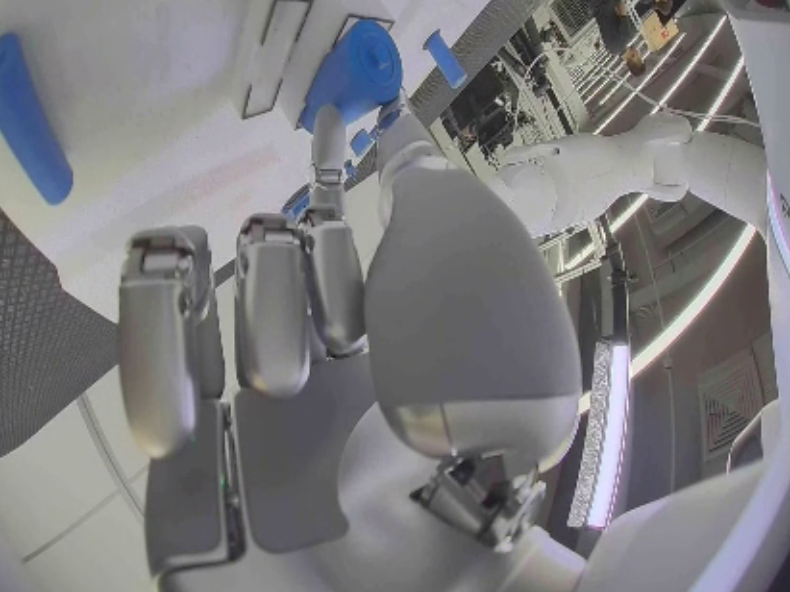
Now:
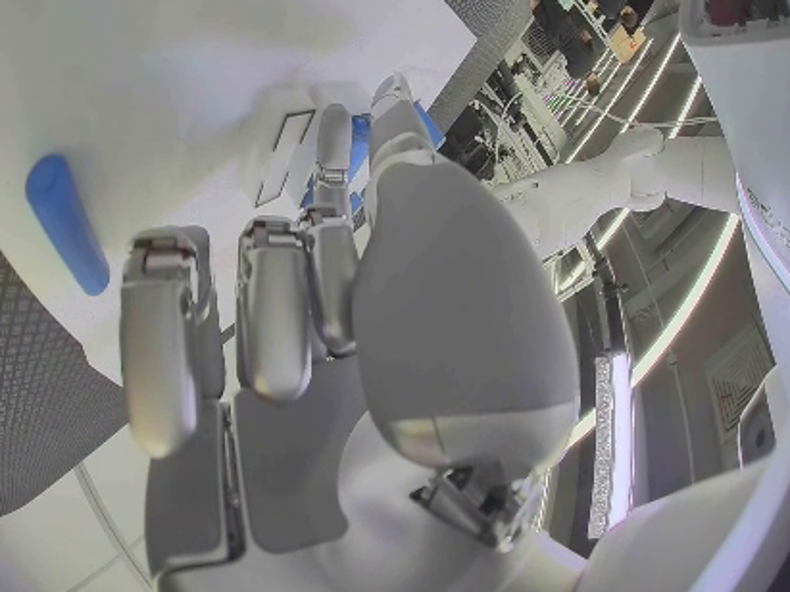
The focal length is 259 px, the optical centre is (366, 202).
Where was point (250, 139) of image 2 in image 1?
[239, 36]
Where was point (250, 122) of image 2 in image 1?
[238, 14]
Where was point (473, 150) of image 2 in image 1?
[492, 113]
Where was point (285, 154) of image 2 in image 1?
[277, 54]
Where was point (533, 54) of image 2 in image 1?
[562, 24]
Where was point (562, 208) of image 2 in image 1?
[582, 180]
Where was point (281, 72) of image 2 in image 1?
out of view
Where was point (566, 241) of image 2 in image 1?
[581, 217]
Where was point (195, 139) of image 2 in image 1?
[170, 27]
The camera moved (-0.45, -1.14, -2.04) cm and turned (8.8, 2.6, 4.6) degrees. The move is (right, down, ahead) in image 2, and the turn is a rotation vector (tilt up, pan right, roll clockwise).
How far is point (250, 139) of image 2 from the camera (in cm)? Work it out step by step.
Match in image 1: (239, 36)
Lens distortion: too large to triangulate
Estimated depth ≈ 11.4 cm
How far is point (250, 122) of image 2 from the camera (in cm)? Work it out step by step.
Match in image 1: (238, 14)
Lens distortion: too large to triangulate
Estimated depth ≈ 10.7 cm
